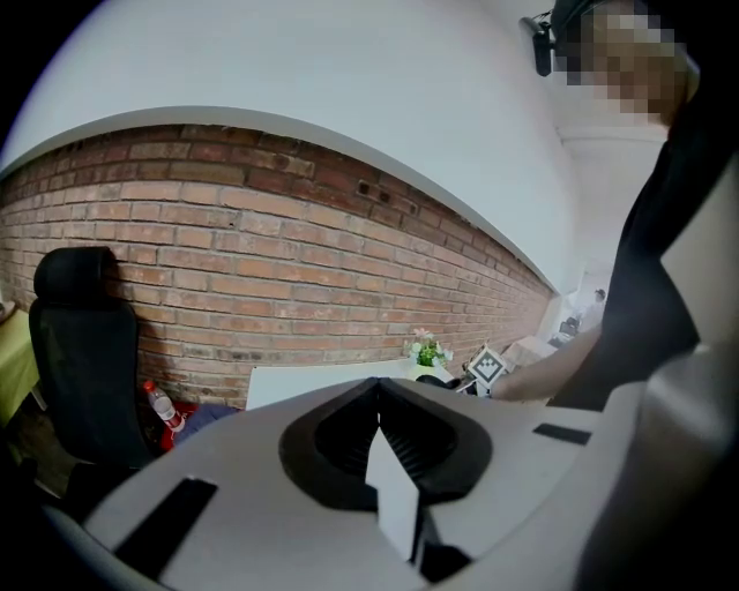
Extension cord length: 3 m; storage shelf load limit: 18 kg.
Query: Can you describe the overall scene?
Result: This is a fisheye view of a room with a brick wall below a smooth white surface, seen from just behind a gripper. A black chair stands on the left, a white table with flowers is near the middle, and a person in dark clothing is on the right. The person's face has been pixelated.
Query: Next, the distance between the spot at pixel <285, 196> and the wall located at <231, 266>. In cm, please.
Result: 24.2
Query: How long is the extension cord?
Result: The extension cord is 3 m long.
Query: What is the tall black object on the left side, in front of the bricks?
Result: It is a black chair with a headrest.
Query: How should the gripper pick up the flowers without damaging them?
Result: Grip the container at their base gently and keep it upright, rather than squeezing the petals or leaves.
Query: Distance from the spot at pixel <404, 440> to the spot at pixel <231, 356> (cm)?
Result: 62.6
